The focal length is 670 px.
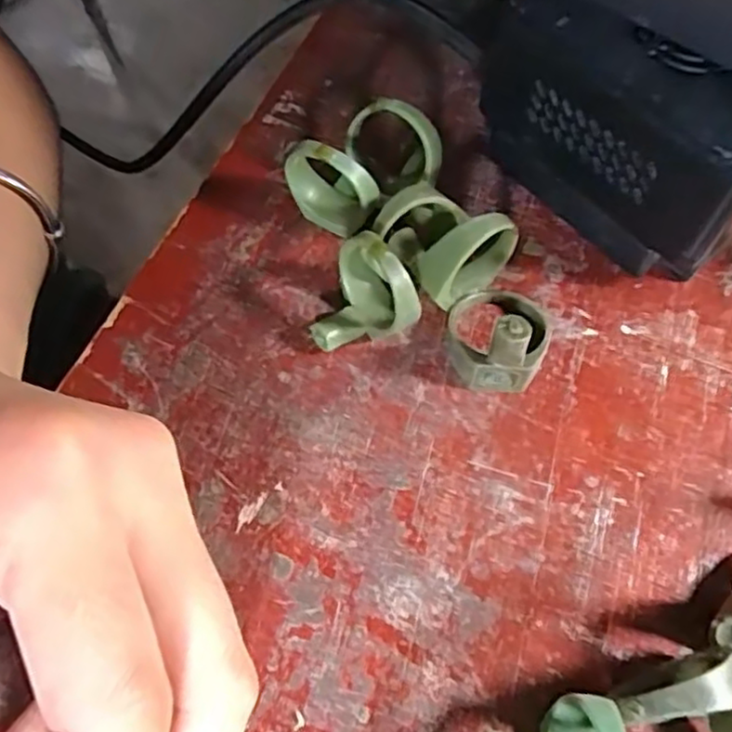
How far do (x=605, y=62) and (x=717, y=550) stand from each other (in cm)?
11.7

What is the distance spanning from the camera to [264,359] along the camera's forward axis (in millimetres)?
180

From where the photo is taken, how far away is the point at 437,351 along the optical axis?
0.180 m

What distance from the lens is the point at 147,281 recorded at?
190 millimetres

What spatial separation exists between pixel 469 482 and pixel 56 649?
0.099 metres

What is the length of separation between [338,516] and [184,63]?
170.2cm

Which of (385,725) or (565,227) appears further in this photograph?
(565,227)

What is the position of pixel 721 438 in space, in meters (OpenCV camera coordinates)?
(0.089, 0.018, 0.169)

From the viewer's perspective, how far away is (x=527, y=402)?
0.174 meters

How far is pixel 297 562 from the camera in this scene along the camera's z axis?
15.8 centimetres

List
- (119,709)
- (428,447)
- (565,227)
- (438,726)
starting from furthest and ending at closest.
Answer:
(565,227), (428,447), (438,726), (119,709)

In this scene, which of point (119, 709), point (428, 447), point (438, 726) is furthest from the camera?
point (428, 447)

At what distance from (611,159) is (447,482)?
90mm

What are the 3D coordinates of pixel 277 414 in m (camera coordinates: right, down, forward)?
(-0.023, 0.013, 0.174)

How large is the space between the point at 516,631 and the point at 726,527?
5.7 cm

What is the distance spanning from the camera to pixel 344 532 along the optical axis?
0.528 ft

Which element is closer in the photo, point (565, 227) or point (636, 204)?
point (636, 204)

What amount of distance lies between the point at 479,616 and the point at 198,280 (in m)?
0.116

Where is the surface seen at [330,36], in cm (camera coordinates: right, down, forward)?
(-1.2, -11.3, 23.2)

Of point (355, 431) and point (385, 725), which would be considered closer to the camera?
point (385, 725)

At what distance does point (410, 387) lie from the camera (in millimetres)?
176

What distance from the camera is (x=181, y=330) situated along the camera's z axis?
184 mm

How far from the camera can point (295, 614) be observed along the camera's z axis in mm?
153
